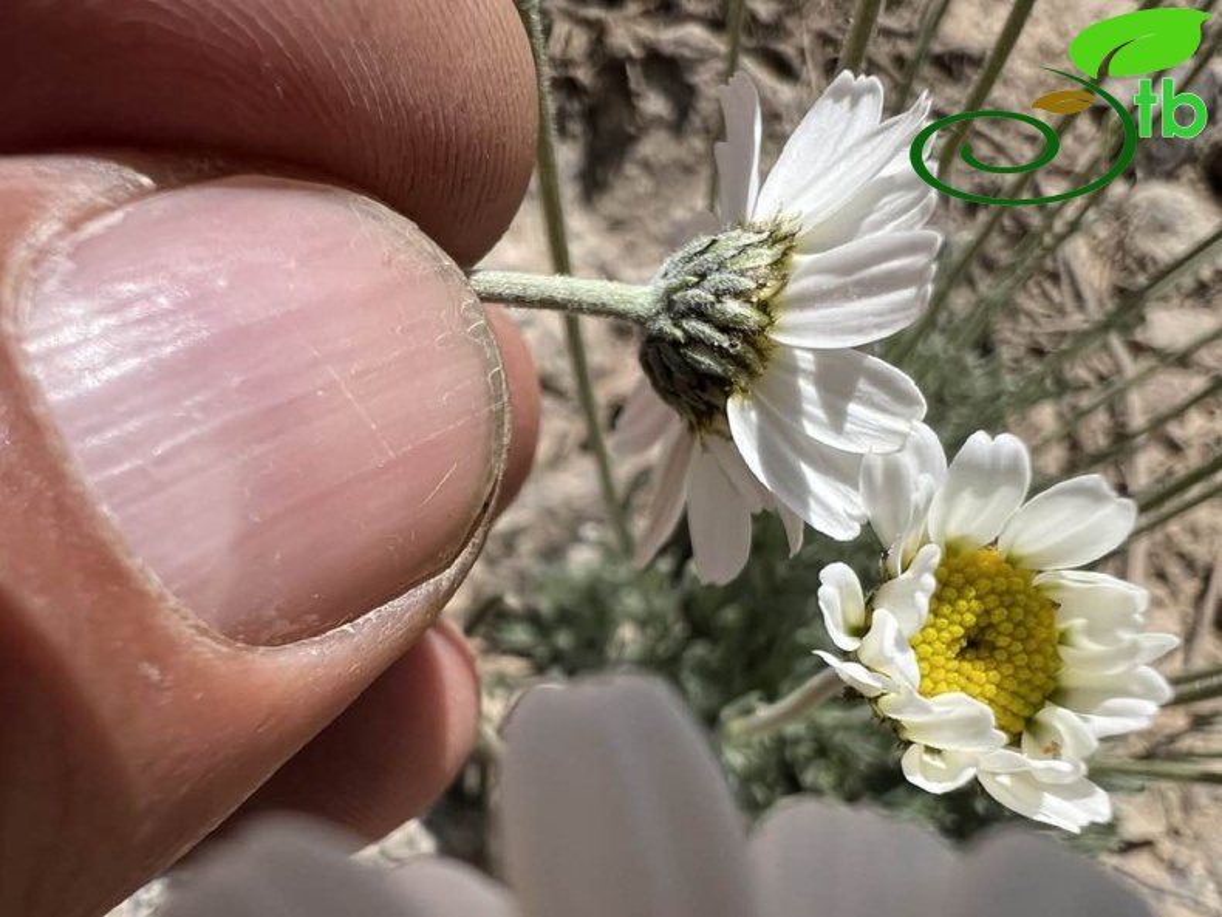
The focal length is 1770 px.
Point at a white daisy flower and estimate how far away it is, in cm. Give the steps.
Position in the image: (786, 328)
Opposite edges: (707, 579), (865, 78)
Span in the image = √((865 − 707)² + (579 − 78)²) = 525 px
Real span ≈ 2.5 cm
Distance = focal length × real span / span in the image = 1770 × 2.5 / 525 = 8.4 cm
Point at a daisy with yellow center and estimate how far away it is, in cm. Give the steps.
Position in the image: (998, 625)
Opposite edges: (918, 427), (1082, 826)
Span in the image = √((1082 − 918)² + (826 − 427)²) = 431 px
Real span ≈ 2.1 cm
Distance = focal length × real span / span in the image = 1770 × 2.1 / 431 = 8.6 cm
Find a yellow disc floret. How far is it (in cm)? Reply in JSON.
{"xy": [989, 637], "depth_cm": 8.8}
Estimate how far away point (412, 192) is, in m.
0.088
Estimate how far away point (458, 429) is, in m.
0.079
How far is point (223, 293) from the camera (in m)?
0.073
